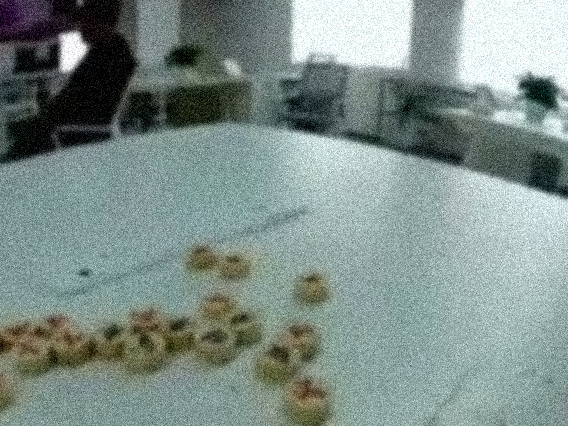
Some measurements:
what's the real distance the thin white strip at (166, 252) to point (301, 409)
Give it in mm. Somewhere around 238 millimeters.
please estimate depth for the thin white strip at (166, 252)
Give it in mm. Looks like 418 millimeters.
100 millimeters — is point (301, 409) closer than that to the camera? no
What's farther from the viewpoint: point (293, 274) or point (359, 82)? Point (359, 82) is the farther one.
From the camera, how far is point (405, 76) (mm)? I'd estimate 4986 millimeters.
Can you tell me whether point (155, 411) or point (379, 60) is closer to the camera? Point (155, 411), by the look of it.
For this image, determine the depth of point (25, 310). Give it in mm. The camera is 313 millimeters from point (25, 310).
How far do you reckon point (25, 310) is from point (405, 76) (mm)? Just about 5192 millimeters.
